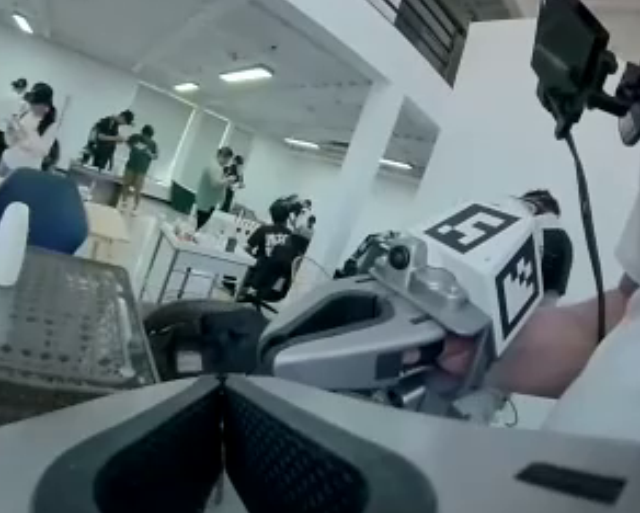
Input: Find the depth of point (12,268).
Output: 0.56 m
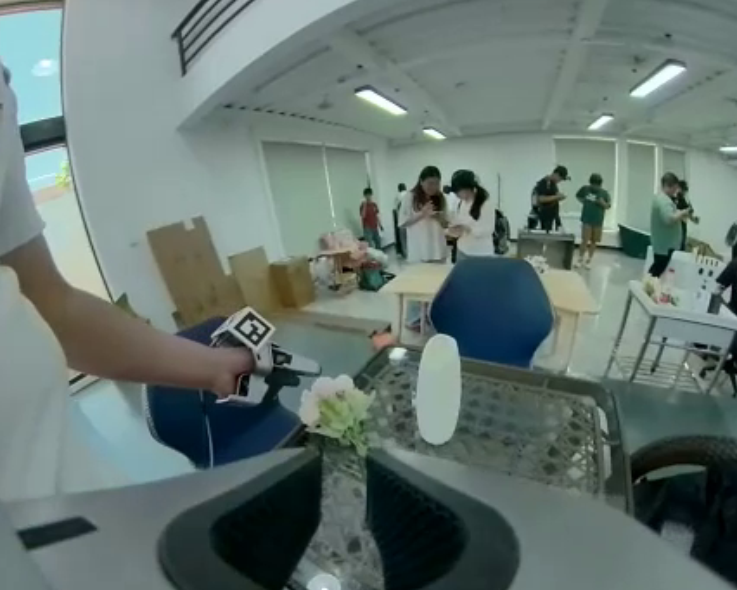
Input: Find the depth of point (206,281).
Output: 2.74 m
